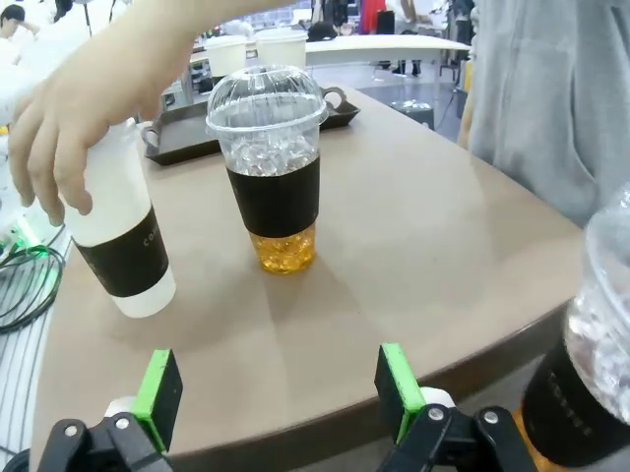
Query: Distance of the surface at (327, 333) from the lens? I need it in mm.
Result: about 270 mm
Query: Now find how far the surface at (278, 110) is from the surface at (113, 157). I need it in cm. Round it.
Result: about 12 cm
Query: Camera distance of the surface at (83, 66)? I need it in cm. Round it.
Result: about 16 cm
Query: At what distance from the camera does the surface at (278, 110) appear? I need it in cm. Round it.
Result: about 23 cm
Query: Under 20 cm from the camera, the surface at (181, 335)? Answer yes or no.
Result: no
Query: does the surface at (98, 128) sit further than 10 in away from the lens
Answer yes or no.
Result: no
